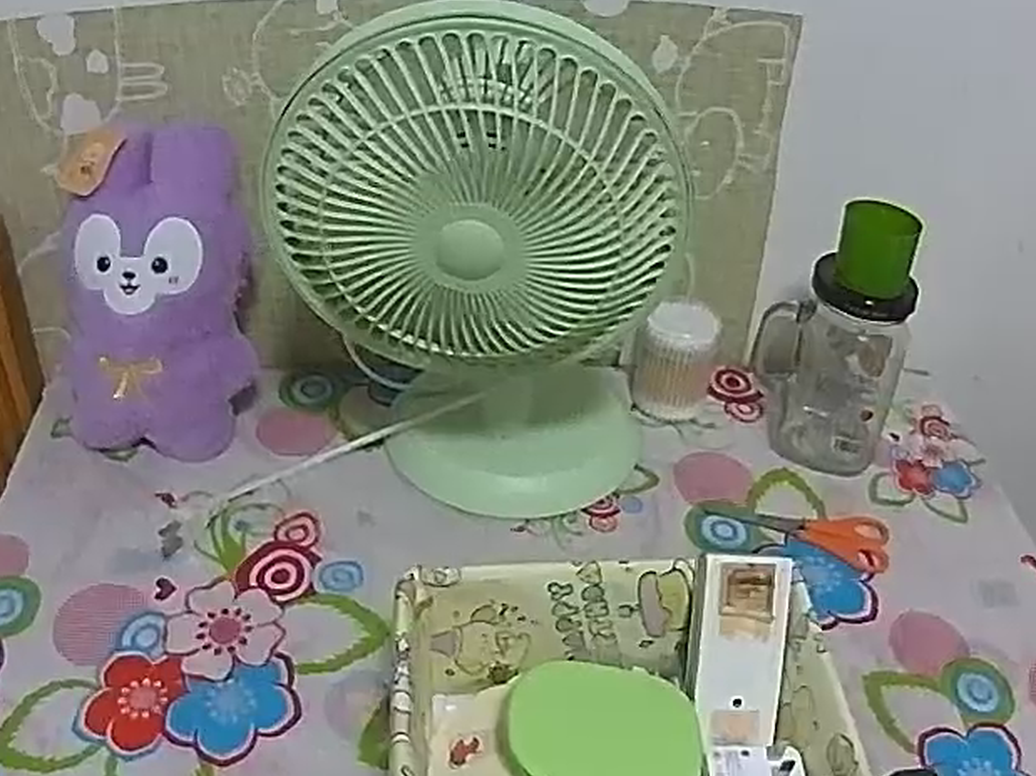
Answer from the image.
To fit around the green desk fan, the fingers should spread 21 centimetres.
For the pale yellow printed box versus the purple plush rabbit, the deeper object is the purple plush rabbit.
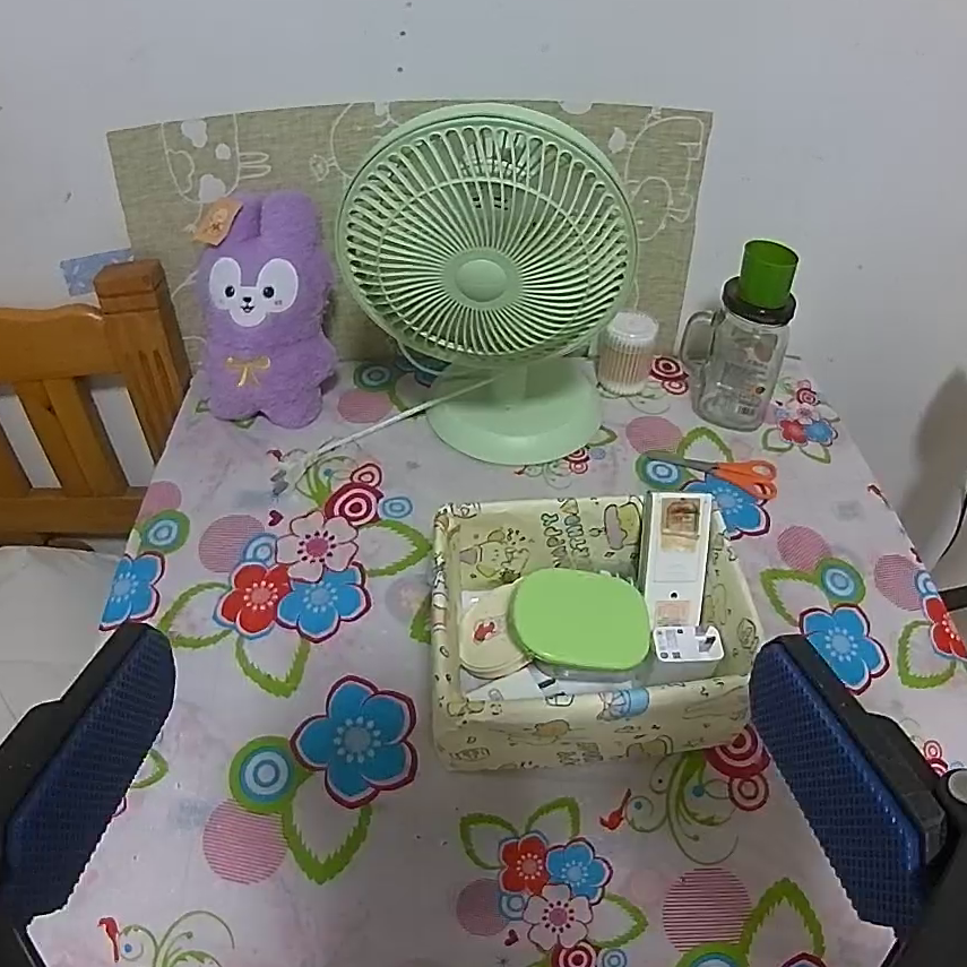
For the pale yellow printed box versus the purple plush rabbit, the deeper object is the purple plush rabbit.
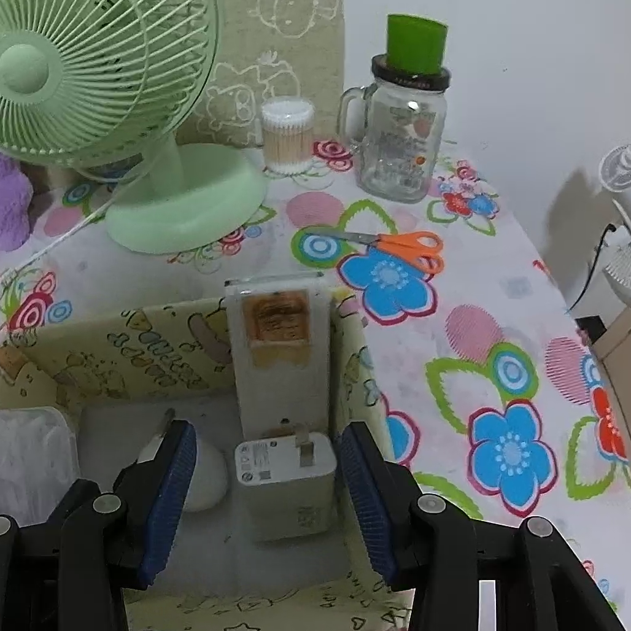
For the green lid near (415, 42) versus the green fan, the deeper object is the green lid.
